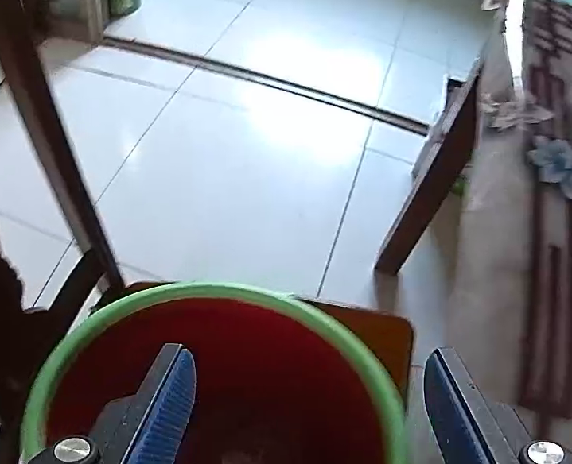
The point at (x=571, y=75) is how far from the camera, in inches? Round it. 17 in or so.
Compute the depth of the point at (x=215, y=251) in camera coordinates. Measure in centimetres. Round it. Estimated at 115 cm.
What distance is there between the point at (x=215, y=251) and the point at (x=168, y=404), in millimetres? Best guess: 1056 mm.
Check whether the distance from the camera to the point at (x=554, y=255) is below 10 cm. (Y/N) N.
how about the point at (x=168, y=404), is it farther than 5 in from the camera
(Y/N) N.
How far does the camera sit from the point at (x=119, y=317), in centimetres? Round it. I'd say 33 cm.
